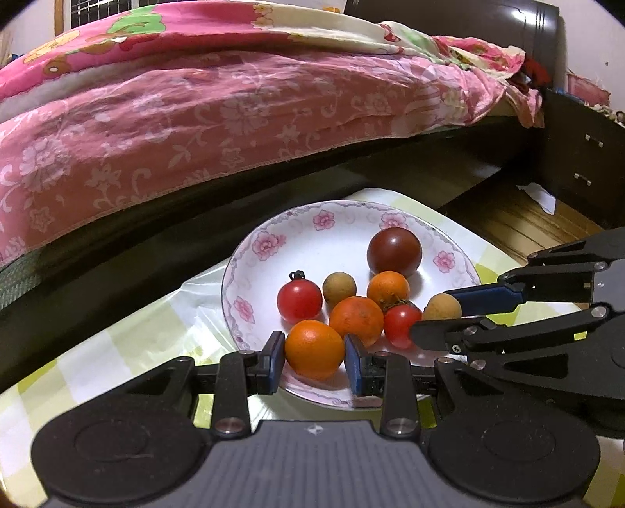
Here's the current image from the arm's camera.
[request] Not the length, the width: how wide is the small orange near (313,348) in centimetres? Tell me briefly.
[reply] Best guess: 3.0 centimeters.
[request] Compute the norm of the vector from the glossy green-and-white checked cloth near (181,323) to the small orange near (313,348). Measure in centimetres. Tell me briefly.
[reply] Around 11.3 centimeters, point to point.
